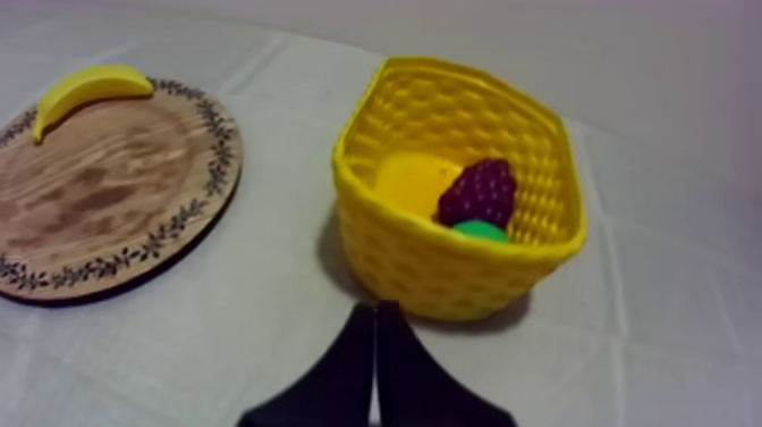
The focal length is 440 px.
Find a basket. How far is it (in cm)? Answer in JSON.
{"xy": [440, 110], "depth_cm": 43.4}
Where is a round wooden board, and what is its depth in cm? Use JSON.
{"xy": [115, 192], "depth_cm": 34.1}
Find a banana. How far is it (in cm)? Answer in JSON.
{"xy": [104, 82], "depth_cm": 39.9}
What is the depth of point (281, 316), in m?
0.30
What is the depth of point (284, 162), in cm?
42.0
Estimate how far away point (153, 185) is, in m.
0.36
